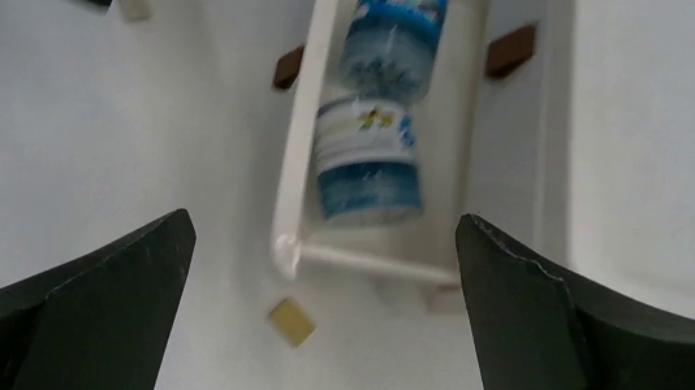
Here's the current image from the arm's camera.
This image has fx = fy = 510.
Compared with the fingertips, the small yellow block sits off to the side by 3.9cm to the left.
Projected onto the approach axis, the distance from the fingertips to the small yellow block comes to 8.0cm.
